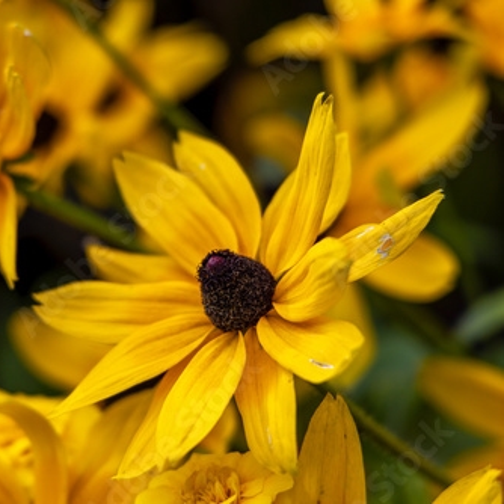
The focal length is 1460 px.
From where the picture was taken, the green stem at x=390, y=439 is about 29 cm away.
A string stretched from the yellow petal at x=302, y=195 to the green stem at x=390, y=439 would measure 5 cm.
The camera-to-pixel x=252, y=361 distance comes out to 28 cm.
